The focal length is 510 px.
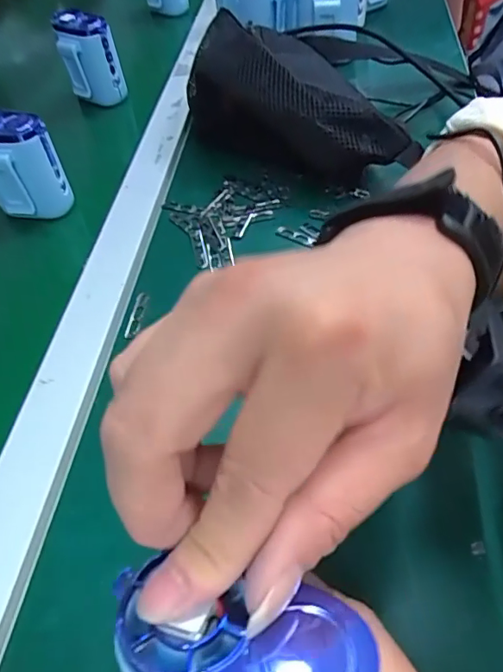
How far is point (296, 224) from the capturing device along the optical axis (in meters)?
0.425

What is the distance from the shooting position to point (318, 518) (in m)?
0.124

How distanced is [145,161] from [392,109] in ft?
0.846

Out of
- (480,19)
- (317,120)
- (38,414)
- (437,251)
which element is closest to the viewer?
(437,251)

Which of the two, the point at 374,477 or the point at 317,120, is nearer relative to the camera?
the point at 374,477

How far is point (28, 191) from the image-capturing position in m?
0.432

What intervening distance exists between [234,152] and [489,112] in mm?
253

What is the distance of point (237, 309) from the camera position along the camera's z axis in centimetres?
12.0

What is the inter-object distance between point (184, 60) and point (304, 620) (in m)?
0.671

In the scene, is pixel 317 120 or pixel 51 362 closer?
pixel 51 362

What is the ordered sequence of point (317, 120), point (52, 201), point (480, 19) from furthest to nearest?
point (480, 19)
point (52, 201)
point (317, 120)

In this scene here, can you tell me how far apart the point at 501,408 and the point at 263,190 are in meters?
0.325

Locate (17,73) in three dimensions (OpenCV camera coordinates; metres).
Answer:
(-0.452, -0.505, 0.989)

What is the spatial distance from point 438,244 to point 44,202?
1.248ft

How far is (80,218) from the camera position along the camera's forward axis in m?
0.492

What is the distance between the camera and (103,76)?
1.887ft

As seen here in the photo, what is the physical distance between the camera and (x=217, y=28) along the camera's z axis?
0.492 metres

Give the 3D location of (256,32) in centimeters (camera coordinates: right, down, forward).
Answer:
(0.5, -28.3, 48.1)

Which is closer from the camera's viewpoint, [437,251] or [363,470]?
[363,470]

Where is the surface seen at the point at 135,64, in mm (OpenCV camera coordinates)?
(-199, -463, 876)

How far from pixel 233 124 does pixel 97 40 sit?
203mm

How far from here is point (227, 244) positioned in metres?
0.417

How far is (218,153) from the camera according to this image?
484 mm
